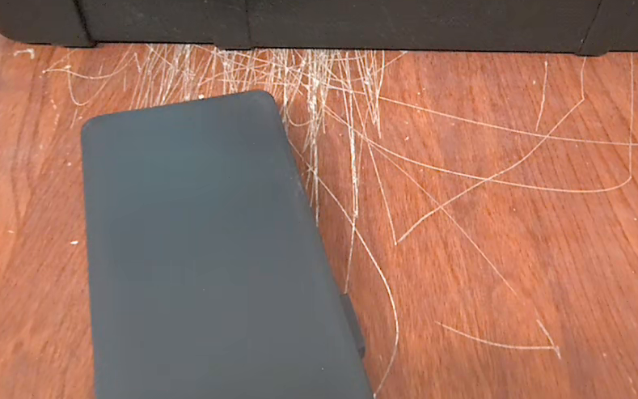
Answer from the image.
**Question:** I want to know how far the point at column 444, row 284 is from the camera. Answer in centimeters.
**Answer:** 19.5

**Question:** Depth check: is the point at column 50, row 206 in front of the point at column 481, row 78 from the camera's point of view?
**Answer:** yes

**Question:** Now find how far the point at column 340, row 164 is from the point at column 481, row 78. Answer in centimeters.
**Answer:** 8.8

